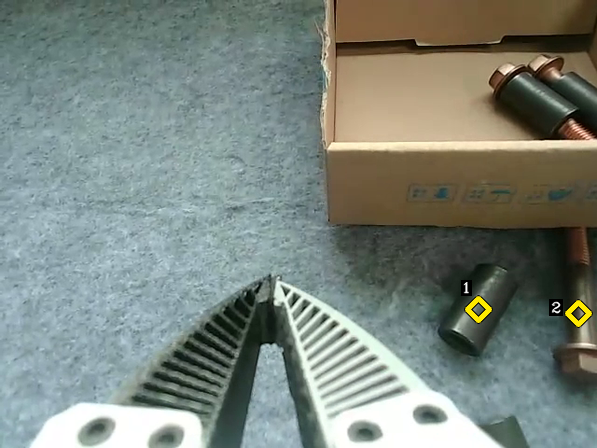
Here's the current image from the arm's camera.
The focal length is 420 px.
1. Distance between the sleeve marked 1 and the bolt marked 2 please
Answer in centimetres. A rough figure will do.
Straight line: 4 centimetres.
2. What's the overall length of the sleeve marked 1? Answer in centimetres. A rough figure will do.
Probably 4 centimetres.
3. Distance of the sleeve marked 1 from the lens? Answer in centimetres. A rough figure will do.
It's about 16 centimetres away.
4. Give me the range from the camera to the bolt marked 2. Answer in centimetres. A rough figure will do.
The depth is 17 centimetres.
